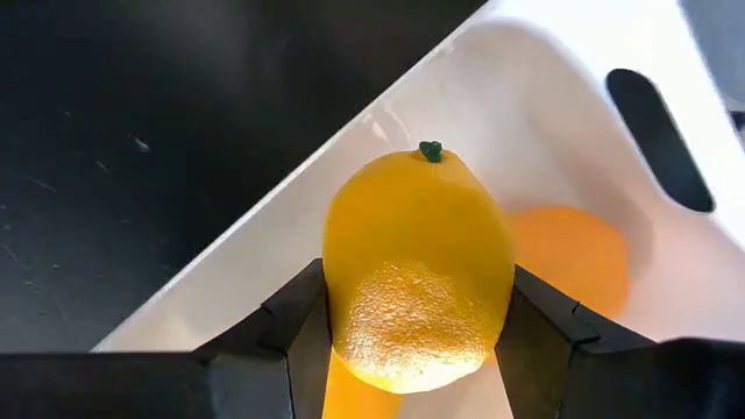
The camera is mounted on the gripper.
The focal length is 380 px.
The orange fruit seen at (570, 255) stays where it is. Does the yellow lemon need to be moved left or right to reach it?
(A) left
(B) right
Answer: (B)
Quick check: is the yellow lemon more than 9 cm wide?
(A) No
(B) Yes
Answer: (A)
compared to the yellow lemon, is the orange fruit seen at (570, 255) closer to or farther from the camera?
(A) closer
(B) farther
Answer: (B)
